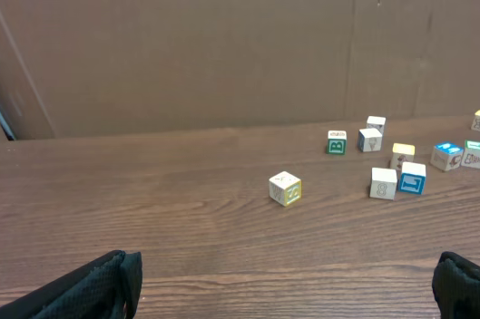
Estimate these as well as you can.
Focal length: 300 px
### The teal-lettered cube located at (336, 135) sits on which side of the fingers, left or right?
Hmm, right.

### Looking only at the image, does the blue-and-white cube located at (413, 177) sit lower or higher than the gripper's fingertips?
The blue-and-white cube located at (413, 177) is higher in the image.

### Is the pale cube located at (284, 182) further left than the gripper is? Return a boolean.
false

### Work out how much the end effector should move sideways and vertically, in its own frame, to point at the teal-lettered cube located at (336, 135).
The gripper should go 10 cm right and 10 cm down.

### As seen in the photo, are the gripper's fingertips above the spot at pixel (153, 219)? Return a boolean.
False.

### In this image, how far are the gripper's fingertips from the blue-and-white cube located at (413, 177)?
approx 34 cm

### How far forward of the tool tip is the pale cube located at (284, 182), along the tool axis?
It's 26 cm.

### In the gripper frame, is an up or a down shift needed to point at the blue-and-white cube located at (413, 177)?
You'd move down.

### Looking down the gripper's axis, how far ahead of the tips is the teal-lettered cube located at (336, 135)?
Around 39 cm to go.

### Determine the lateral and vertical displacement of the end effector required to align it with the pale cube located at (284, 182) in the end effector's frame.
To line the gripper up with the pale cube located at (284, 182) in its own frame, it should move 1 cm right and 12 cm down.

